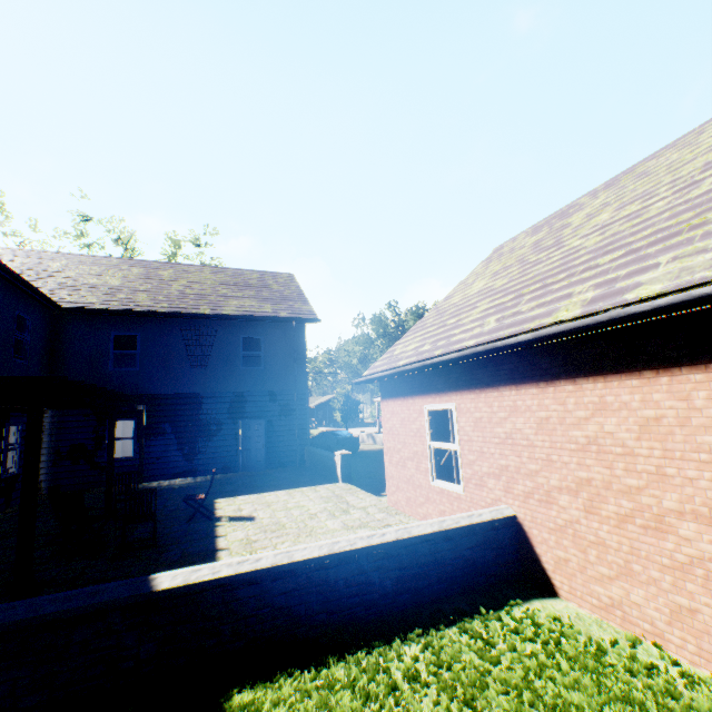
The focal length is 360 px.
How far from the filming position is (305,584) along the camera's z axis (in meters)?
3.99

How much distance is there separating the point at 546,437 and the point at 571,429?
0.39m

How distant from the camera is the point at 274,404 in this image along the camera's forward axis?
16453 mm

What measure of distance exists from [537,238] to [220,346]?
42.7ft

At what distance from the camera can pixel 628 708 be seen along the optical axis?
9.11 feet

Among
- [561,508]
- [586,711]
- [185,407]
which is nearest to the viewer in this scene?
[586,711]

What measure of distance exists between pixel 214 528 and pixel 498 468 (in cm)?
610

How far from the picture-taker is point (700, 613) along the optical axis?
10.6 ft

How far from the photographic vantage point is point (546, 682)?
3.07 metres

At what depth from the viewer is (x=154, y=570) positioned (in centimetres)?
579

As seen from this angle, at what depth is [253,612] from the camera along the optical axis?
376 centimetres

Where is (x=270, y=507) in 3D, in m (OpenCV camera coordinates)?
(-2.21, 3.95, 9.25)

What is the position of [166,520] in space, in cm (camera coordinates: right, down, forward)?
(-461, 399, 866)

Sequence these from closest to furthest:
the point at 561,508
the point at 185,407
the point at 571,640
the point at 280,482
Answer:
the point at 571,640, the point at 561,508, the point at 280,482, the point at 185,407

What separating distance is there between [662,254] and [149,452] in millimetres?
16438

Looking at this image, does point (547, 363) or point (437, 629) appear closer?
point (437, 629)

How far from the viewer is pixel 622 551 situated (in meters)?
3.85

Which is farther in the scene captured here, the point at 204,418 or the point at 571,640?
the point at 204,418

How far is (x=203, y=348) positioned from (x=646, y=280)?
15.5 m

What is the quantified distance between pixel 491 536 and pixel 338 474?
7.68m

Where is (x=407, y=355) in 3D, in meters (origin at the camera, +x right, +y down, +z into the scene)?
(1.18, -0.01, 8.12)

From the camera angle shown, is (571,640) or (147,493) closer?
(571,640)

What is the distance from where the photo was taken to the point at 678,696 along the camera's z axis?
283 cm
